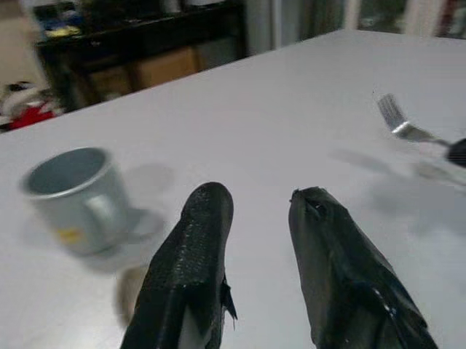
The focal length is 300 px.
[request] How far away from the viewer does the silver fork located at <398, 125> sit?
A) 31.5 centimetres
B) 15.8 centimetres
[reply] A
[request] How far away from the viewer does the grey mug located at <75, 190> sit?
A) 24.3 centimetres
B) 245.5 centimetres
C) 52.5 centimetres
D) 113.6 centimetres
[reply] A
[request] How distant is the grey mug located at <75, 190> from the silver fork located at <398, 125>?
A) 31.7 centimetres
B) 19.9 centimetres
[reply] A
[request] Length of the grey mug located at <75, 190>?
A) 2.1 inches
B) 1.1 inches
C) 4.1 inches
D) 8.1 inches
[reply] C
